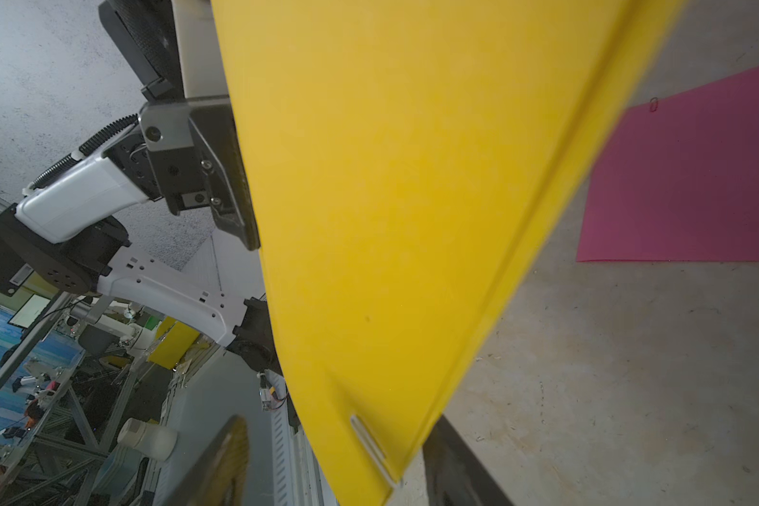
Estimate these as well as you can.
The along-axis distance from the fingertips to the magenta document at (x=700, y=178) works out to 23.1cm.
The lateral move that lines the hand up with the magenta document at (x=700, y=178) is 33.5cm right.
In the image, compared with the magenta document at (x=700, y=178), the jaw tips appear lower.
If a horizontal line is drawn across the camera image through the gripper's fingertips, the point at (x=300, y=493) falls below it.
